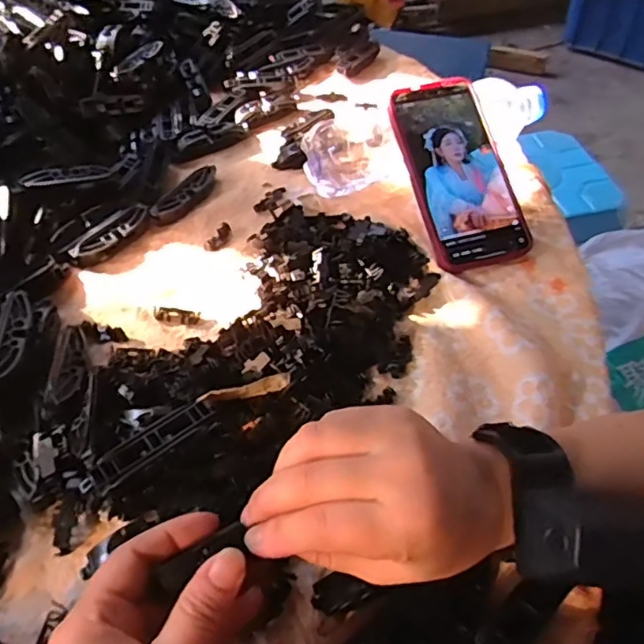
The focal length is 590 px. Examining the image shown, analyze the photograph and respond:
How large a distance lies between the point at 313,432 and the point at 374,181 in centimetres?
32.2

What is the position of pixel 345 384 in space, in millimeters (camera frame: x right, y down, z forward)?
(15, 40, 375)

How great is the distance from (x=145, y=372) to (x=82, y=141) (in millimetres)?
260

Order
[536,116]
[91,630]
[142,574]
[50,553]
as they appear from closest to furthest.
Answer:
1. [91,630]
2. [142,574]
3. [50,553]
4. [536,116]

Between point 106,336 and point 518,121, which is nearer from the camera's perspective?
point 106,336

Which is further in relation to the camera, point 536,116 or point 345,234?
point 536,116

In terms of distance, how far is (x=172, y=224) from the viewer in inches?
19.82

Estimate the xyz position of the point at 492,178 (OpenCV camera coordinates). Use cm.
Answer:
(13.7, -11.5, 47.1)

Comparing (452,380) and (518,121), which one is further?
(518,121)

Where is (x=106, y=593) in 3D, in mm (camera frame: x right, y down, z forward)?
(-87, 109, 235)

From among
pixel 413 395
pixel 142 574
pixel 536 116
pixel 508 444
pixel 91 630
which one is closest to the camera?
pixel 91 630

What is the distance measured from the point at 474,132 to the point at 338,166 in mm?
124

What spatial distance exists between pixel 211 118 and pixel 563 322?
1.250ft

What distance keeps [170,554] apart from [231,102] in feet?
1.547

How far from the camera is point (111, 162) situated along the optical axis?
0.532 m

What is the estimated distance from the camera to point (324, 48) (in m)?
0.670

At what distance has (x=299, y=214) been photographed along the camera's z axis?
1.605ft

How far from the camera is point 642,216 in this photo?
5.705 ft

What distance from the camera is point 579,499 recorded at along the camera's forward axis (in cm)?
26.8

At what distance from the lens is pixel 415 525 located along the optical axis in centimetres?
22.5

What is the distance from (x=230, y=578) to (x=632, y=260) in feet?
2.668

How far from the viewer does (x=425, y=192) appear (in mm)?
460

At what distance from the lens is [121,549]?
0.252 metres
